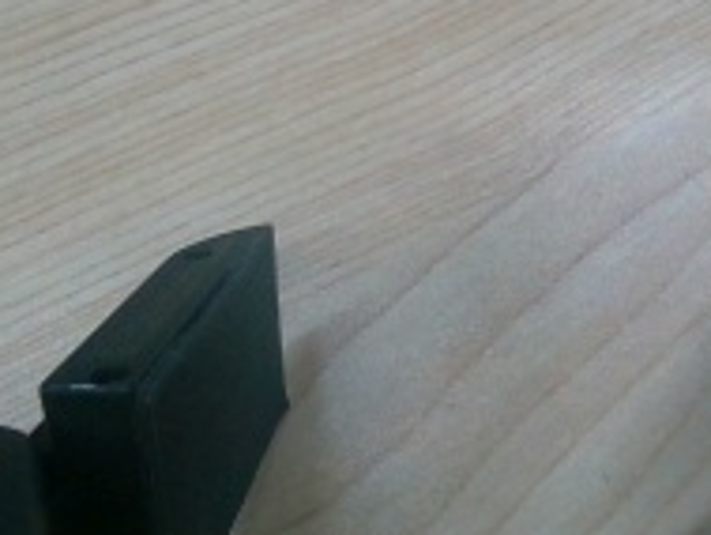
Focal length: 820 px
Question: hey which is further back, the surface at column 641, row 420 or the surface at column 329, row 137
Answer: The surface at column 329, row 137

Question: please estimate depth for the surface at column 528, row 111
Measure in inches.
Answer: Approx. 4.9 inches

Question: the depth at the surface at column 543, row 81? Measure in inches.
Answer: Approx. 5.0 inches

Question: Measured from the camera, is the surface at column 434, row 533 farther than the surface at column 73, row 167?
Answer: No

